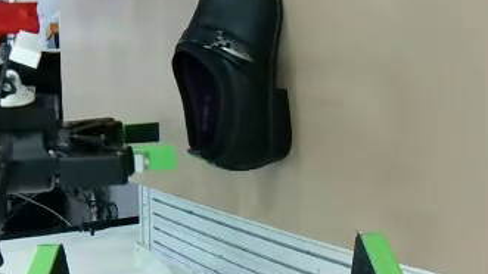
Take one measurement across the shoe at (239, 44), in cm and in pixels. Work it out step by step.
Actual size ≈ 10.3 cm
Opposite edges: (176, 49), (277, 41)
Size in the image = √((277 − 176)² + (49 − 41)²) = 101 px
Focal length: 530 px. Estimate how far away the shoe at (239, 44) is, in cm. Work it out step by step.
Distance = focal length × actual size ÷ size in the image = 530 × 10.3 ÷ 101 = 54.0 cm
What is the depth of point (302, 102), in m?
0.525
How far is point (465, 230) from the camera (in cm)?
37.6
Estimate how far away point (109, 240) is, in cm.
130.1
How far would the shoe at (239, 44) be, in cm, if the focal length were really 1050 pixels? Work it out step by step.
Distance = focal length × actual size ÷ size in the image = 1050 × 10.3 ÷ 101 = 107.1 cm
